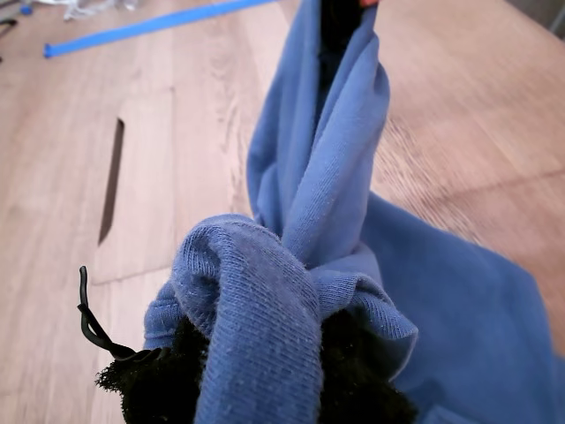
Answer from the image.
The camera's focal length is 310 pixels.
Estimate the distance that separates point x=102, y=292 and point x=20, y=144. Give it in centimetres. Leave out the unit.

29.7

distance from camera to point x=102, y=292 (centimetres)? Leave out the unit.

28.4

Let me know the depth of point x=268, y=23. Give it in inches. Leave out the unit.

20.0

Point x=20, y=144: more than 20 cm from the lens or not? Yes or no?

yes

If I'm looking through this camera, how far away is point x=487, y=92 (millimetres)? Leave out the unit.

369

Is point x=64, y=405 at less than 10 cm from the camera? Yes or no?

no

